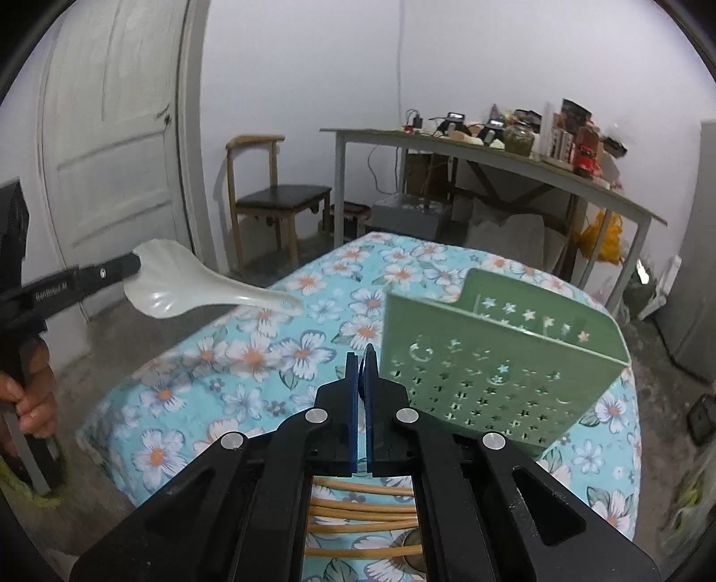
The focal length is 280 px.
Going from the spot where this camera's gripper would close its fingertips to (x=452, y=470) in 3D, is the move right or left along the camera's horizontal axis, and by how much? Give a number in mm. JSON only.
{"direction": "right", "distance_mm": 19}

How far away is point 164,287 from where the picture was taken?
0.175 metres

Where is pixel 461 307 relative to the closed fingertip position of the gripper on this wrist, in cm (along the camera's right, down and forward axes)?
(7.8, -2.6, 8.8)

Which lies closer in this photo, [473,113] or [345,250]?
[345,250]

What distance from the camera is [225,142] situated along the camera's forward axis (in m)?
1.073

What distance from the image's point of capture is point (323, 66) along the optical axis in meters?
1.252

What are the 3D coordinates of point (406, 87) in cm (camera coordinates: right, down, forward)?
(33.9, -173.9, 182.9)

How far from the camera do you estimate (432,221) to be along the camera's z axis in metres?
1.050

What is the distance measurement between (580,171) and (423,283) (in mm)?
980

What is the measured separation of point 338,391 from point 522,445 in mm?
209

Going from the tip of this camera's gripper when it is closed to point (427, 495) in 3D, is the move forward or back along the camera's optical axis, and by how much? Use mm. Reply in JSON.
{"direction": "back", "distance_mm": 81}

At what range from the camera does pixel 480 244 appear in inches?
44.65

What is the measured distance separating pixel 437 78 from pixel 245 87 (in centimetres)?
149.8

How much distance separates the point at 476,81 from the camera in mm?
1469

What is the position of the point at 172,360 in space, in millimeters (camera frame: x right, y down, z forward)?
(-229, 78, 261)

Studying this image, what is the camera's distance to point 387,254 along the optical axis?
500 millimetres

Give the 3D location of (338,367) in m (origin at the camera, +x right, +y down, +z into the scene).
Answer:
(-0.029, 0.078, 0.287)

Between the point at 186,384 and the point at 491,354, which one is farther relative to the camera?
the point at 186,384

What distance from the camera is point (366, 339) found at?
324 millimetres

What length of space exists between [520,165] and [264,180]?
1.269 m

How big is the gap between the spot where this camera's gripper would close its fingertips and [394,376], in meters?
0.088

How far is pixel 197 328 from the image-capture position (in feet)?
3.188

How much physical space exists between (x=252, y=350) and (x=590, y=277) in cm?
162.2

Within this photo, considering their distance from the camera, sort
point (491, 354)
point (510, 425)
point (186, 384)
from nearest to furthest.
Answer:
1. point (491, 354)
2. point (510, 425)
3. point (186, 384)

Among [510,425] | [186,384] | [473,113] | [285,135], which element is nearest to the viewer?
[510,425]

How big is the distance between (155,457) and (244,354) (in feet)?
0.513

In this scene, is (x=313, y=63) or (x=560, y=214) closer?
(x=313, y=63)
